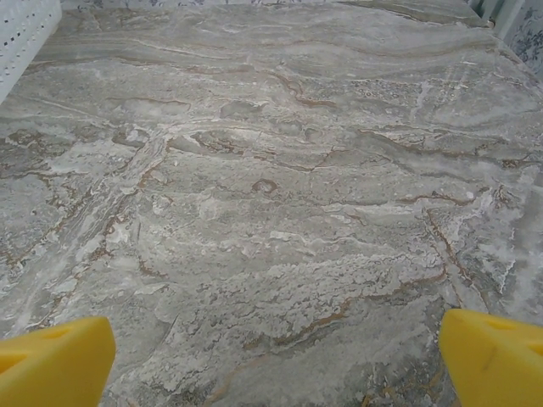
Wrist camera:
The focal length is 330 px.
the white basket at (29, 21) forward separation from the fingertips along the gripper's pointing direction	23 cm
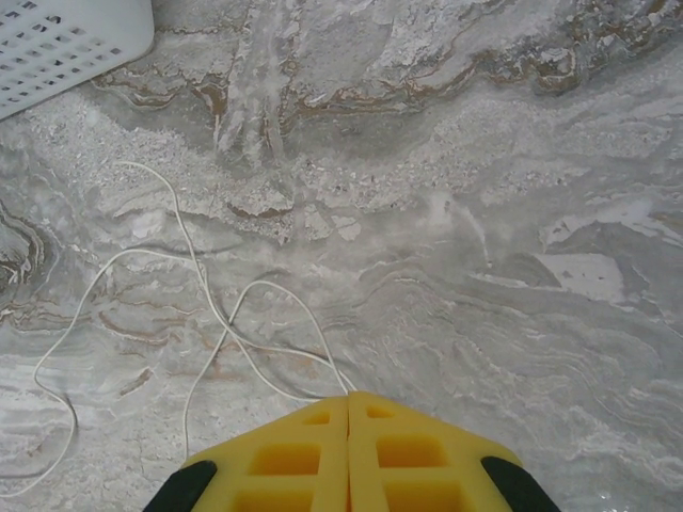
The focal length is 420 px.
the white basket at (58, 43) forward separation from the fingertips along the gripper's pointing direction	19 cm
